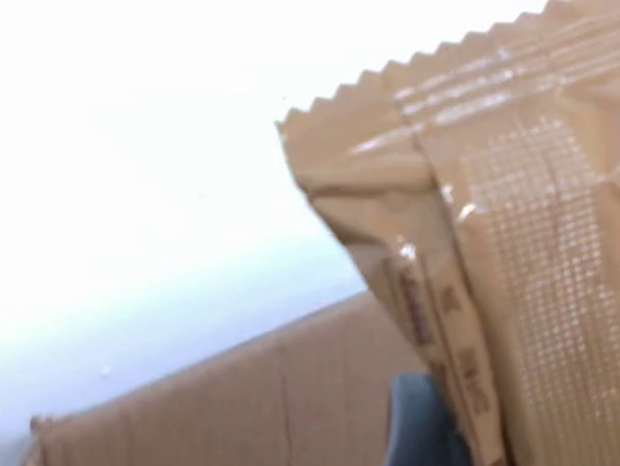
From where the picture was taken, the spot at pixel (411, 424) is about 9.7 cm away.
Seen from the camera, the spot at pixel (434, 452) lies at a depth of 9.1 cm.
The estimated depth of the spot at pixel (402, 434) from the camera is 9.5 cm.
The distance between the lens and the spot at pixel (450, 435) is 9.3 cm.
From the lens, the spot at pixel (449, 435) is about 9.3 cm away.
The vector from the spot at pixel (434, 452) to the spot at pixel (411, 424) has a length of 0.7 cm.
